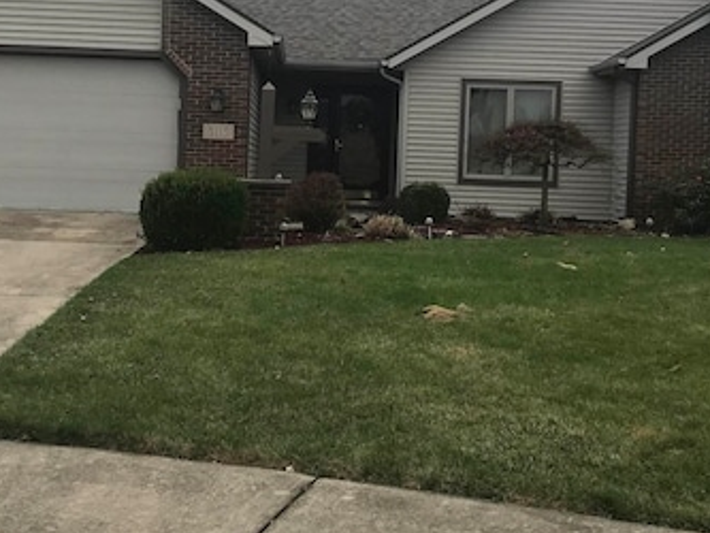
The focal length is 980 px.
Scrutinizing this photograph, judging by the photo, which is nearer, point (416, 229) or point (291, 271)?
point (291, 271)

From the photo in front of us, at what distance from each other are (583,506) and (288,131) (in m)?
15.7

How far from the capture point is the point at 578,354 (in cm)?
658

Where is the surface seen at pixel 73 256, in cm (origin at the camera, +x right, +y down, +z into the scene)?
(-296, -10, 1031)

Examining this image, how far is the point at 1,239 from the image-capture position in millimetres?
11445

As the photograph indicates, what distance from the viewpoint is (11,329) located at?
6.91 meters

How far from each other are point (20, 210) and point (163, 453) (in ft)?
37.8

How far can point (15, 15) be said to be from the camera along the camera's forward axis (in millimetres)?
15150

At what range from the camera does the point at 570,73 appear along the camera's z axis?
16498 mm

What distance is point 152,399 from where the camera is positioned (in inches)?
210

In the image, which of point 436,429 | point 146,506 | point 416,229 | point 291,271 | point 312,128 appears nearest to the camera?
point 146,506

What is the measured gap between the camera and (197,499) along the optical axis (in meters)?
4.16

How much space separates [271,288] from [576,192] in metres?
9.61

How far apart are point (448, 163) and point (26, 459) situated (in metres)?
12.8

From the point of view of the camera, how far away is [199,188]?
10.8 m

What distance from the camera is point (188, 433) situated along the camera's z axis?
4.86 meters

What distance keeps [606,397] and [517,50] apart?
11.8 m

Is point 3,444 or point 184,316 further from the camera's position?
point 184,316

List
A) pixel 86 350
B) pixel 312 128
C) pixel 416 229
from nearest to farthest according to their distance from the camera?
pixel 86 350 → pixel 416 229 → pixel 312 128

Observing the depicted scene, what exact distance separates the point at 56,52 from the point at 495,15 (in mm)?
7241

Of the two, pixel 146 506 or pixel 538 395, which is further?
pixel 538 395

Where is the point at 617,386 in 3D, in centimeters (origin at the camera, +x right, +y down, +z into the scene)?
(152, 69, 586)

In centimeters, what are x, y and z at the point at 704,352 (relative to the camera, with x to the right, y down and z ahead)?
(233, 57, 672)
